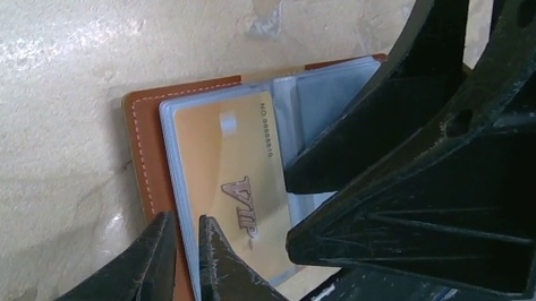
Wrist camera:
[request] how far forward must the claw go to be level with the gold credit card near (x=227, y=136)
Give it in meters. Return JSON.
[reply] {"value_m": 0.05}
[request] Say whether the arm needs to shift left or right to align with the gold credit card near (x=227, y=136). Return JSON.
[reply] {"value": "right"}
